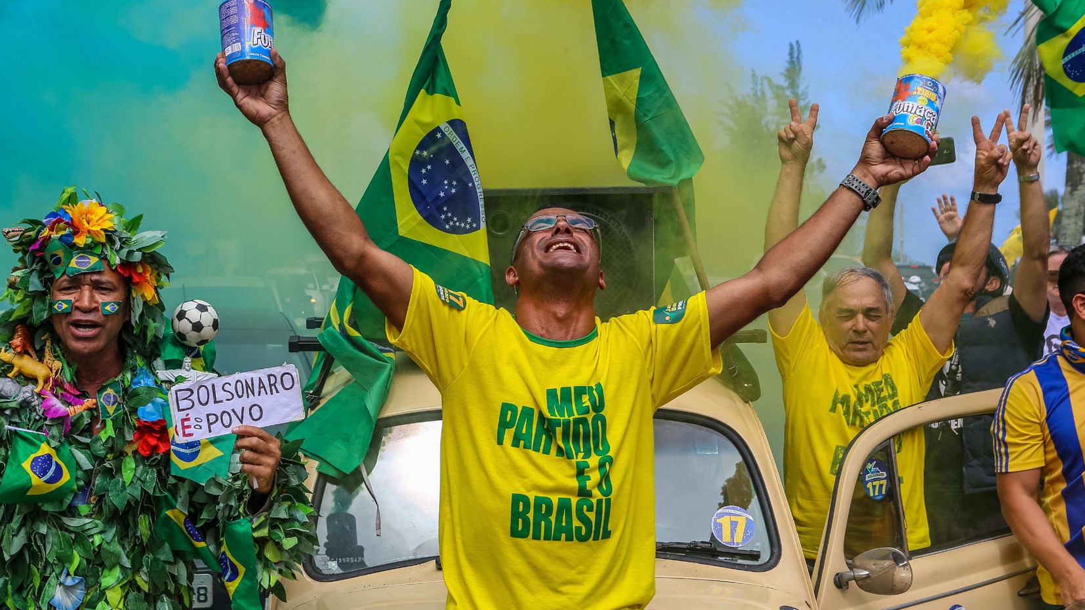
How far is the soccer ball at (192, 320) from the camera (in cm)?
352.3
